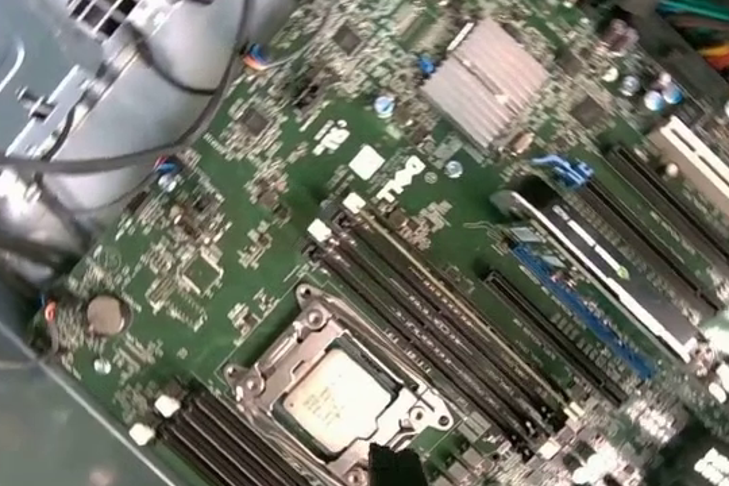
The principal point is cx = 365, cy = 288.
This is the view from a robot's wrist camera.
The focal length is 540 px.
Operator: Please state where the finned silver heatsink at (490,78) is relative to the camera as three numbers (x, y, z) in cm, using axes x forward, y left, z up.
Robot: [24.6, -5.8, 9.7]
